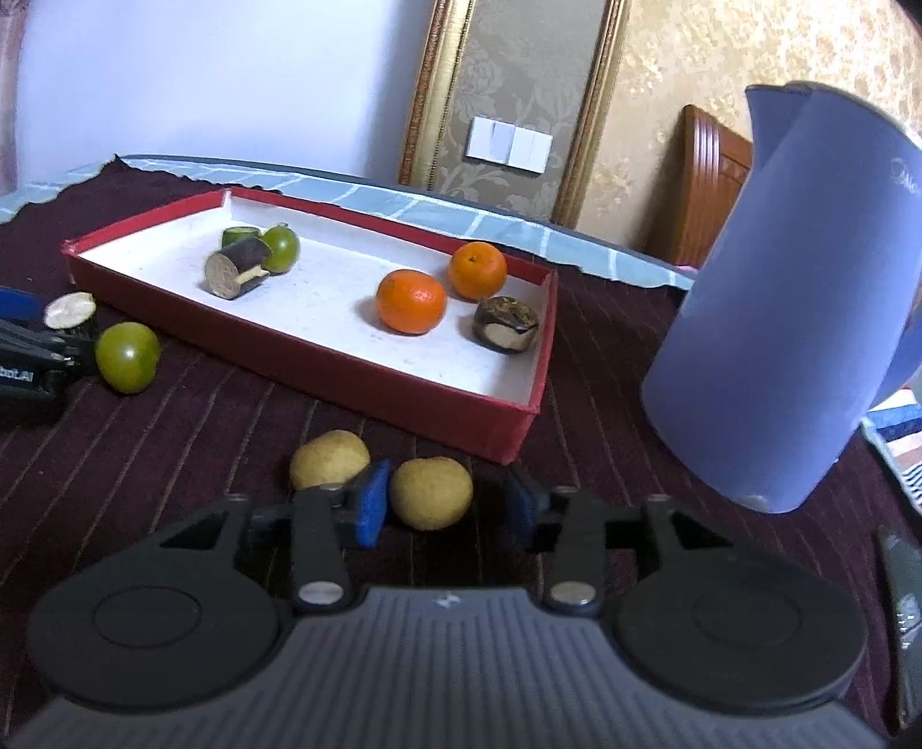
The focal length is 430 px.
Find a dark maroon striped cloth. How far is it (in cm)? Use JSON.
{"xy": [91, 479], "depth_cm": 12.4}
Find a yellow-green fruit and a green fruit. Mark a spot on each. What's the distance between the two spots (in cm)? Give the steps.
Yellow-green fruit: pixel (430, 490), depth ≈ 14.2 cm
Green fruit: pixel (129, 347), depth ≈ 15.8 cm
Gap across the image ≈ 14.9 cm
Depth gap = 15.8 − 14.2 = 1.6 cm
Total distance = √(gap across the image² + depth gap²) = √(14.9² + 1.6²) = 15.0 cm
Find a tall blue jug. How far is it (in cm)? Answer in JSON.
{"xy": [773, 360], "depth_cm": 16.6}
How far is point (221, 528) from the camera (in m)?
0.078
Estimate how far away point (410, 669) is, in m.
0.042
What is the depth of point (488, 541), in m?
0.150
